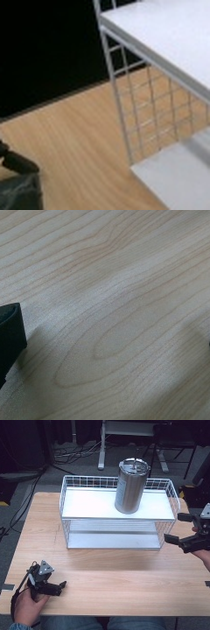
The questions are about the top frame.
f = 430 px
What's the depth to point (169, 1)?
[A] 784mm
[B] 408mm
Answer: B
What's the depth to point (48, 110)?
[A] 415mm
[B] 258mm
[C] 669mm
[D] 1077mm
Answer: C
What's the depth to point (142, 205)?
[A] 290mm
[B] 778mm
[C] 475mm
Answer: C
